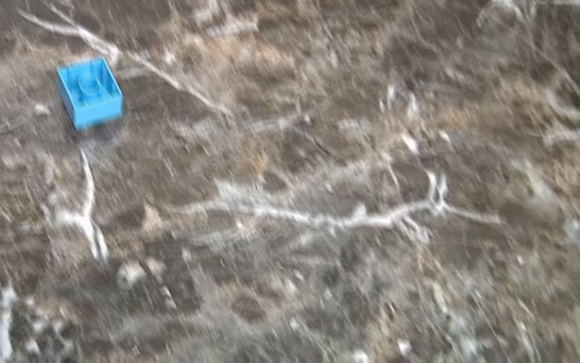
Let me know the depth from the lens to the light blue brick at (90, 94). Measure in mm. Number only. 295
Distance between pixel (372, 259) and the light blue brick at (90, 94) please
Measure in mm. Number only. 201
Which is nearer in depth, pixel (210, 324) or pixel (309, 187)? pixel (210, 324)
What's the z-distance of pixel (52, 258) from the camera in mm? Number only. 254
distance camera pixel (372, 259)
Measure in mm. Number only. 327
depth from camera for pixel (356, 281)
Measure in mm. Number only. 315
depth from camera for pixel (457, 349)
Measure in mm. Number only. 314
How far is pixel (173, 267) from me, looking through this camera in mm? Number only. 277
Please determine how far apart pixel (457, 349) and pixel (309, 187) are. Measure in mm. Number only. 125
